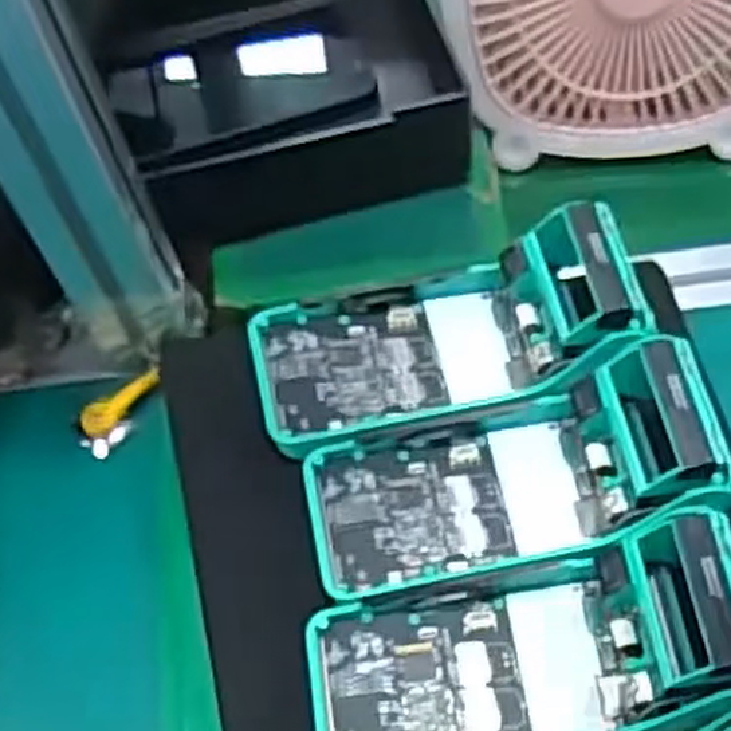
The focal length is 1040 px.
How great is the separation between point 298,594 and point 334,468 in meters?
0.061

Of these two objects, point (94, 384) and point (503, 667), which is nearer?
point (503, 667)

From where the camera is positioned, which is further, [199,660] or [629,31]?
[629,31]

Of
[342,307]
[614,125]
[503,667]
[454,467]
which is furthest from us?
[614,125]

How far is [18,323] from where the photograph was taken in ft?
1.786

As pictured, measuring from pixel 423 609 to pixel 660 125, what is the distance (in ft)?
1.019

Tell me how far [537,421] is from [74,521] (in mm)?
213

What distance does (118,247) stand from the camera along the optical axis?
46.5cm

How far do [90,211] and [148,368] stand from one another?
0.097 meters

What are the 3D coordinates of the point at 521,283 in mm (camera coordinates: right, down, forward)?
(73, -37, 485)

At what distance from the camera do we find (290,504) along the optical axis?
17.54 inches

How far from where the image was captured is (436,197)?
558 mm

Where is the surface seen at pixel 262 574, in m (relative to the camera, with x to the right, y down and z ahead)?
(-0.042, 0.088, 0.437)

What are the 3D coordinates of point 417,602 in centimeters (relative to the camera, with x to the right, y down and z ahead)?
(2.2, 9.8, 42.2)

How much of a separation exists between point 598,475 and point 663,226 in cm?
22.2

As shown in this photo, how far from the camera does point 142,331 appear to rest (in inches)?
19.97

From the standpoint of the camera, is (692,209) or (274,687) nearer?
(274,687)

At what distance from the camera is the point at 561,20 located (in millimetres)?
543

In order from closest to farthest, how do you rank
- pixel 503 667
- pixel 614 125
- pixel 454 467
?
pixel 503 667 → pixel 454 467 → pixel 614 125

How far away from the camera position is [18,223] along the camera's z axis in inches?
17.65

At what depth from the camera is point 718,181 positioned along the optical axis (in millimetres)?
584

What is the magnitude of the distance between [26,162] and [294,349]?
0.133 meters

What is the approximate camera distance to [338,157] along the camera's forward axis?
1.757ft
